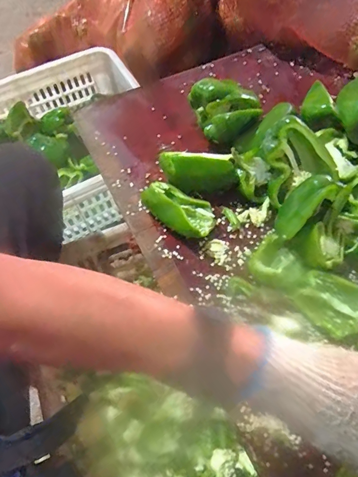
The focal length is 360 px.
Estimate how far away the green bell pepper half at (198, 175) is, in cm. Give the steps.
Opposite edges: (163, 172), (236, 172)
Actual size ≈ 10.0 cm
Size in the image = 236 - 163 = 73 px
Distance = focal length * actual size / size in the image = 360 * 10.0 / 73 = 49.3 cm
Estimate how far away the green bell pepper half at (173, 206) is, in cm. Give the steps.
Opposite edges: (140, 193), (214, 227)
Actual size ≈ 10.8 cm
Size in the image = sqrt((214 - 140)^2 + (227 - 193)^2) = 81 px
Distance = focal length * actual size / size in the image = 360 * 10.8 / 81 = 48.0 cm
